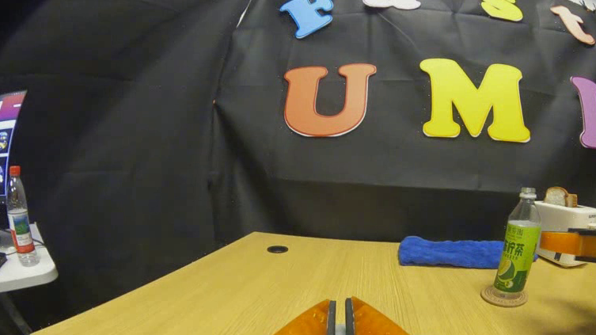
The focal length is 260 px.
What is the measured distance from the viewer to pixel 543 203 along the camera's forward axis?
0.40m

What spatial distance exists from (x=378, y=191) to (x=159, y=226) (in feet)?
2.36

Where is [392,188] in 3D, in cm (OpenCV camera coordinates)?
(26.5, 6.5, 66.9)

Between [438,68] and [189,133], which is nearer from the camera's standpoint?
[438,68]

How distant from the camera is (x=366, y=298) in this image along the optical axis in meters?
0.34

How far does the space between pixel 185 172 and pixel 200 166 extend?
0.06m

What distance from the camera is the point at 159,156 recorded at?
2.521 ft

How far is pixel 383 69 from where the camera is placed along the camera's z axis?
74.9 centimetres

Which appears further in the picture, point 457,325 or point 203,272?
point 203,272

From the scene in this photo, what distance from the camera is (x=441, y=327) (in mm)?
227

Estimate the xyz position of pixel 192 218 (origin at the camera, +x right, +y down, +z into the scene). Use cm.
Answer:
(-38.2, 19.1, 83.5)

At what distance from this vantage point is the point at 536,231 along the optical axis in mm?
239

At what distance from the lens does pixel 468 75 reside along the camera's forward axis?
24.04 inches

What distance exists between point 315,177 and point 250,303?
496 millimetres

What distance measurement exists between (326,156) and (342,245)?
0.31 meters

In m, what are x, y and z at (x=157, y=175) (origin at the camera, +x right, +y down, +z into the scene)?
(-0.473, 0.014, 0.759)

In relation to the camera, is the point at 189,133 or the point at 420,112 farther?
the point at 189,133

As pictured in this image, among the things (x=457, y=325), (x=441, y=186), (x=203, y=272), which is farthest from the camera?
(x=441, y=186)

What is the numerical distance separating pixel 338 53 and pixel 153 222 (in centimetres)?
90.7

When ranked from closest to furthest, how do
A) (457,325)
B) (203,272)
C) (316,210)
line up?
(457,325), (203,272), (316,210)

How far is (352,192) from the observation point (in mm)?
717

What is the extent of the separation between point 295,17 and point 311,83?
0.43 meters

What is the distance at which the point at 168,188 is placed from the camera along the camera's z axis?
78.3 centimetres
